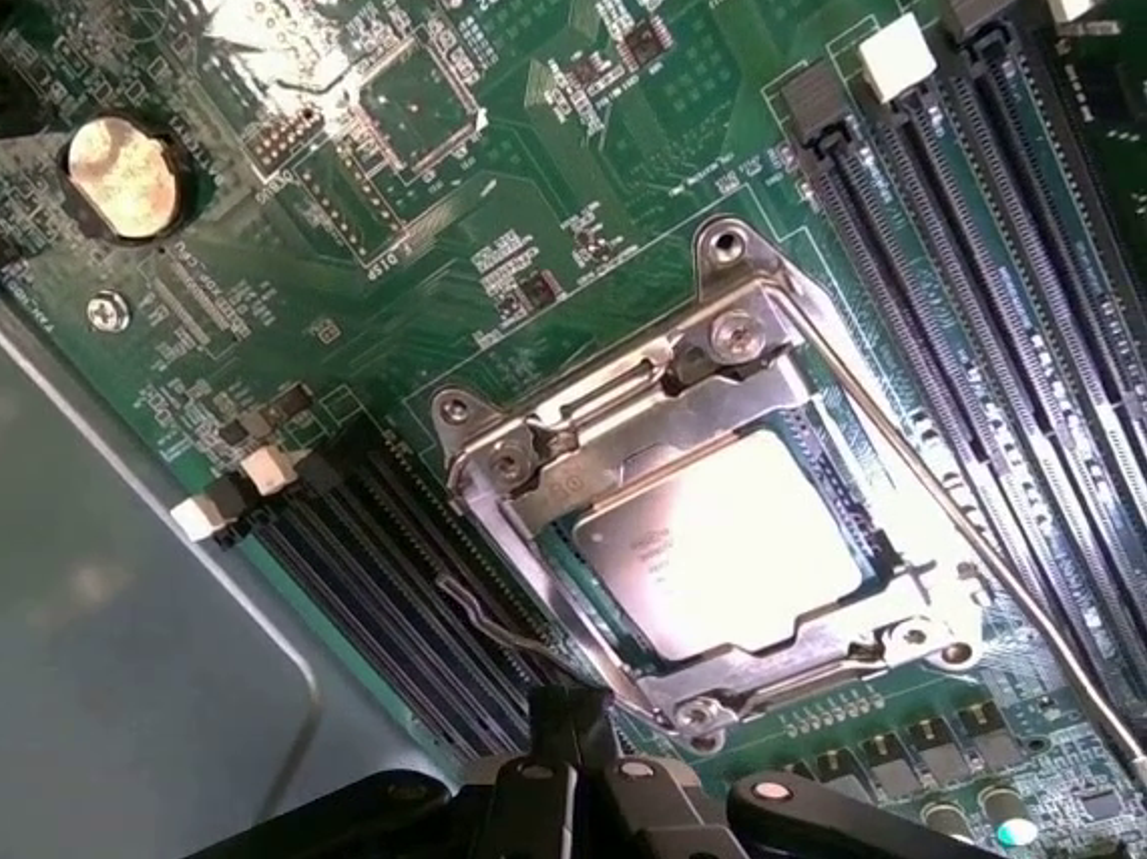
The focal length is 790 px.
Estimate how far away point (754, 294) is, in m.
0.126
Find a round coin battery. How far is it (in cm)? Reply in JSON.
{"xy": [127, 175], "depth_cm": 13.4}
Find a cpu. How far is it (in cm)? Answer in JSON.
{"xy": [726, 536], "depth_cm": 14.4}
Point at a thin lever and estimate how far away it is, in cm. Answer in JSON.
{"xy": [991, 562], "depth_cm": 14.3}
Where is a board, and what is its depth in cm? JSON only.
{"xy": [531, 201], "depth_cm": 13.0}
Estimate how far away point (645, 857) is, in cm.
8.5
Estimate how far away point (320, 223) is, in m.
0.138
